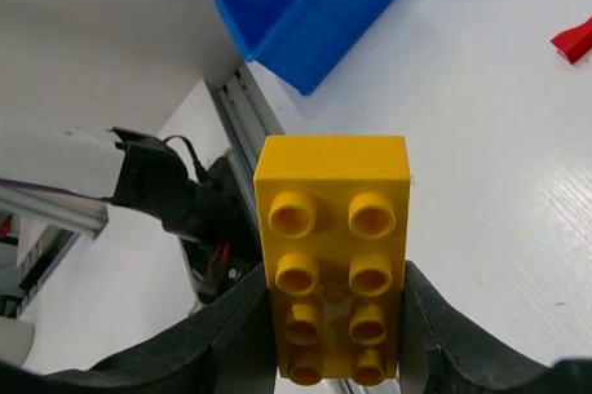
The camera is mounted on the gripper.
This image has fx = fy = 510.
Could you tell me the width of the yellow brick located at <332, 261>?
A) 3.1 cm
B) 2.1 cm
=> A
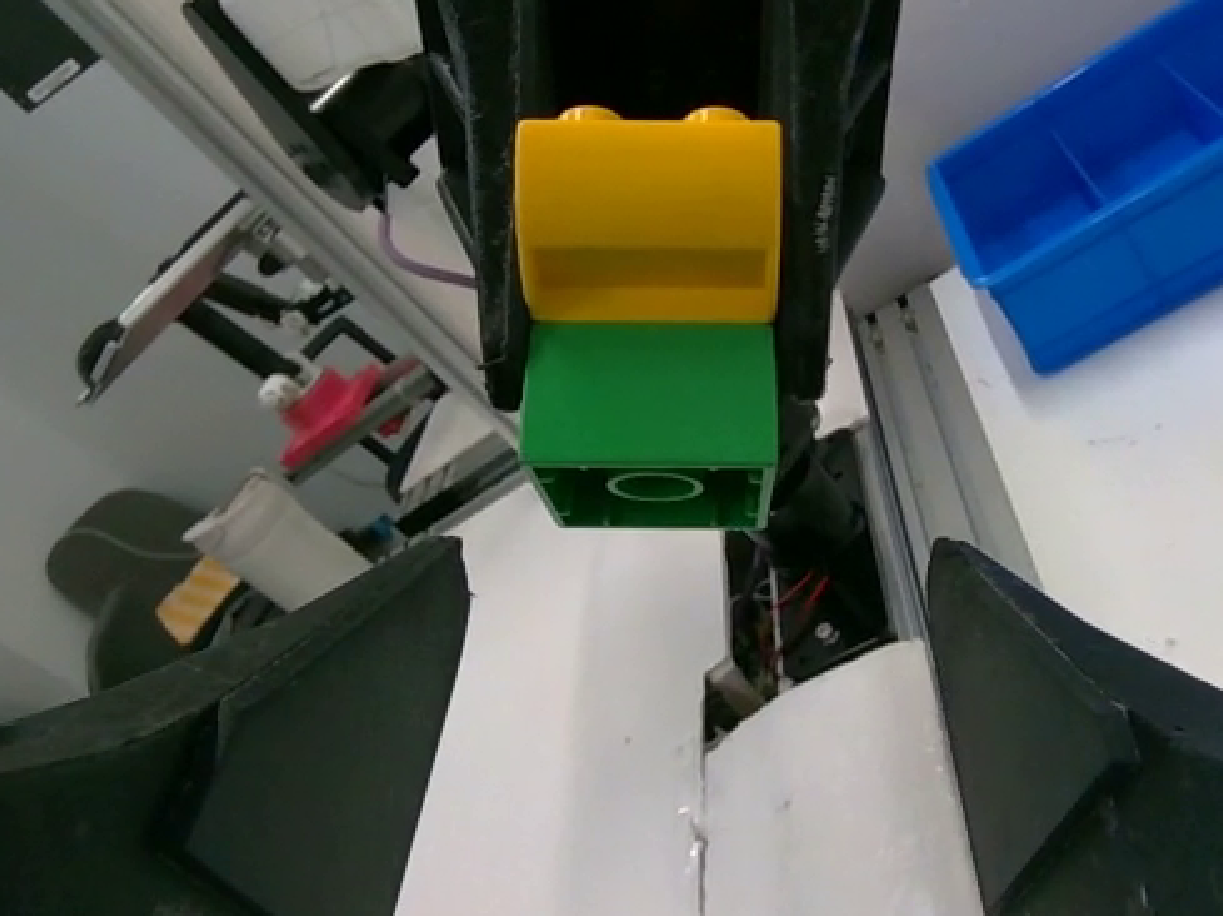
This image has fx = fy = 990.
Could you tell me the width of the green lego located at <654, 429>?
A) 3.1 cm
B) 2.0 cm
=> A
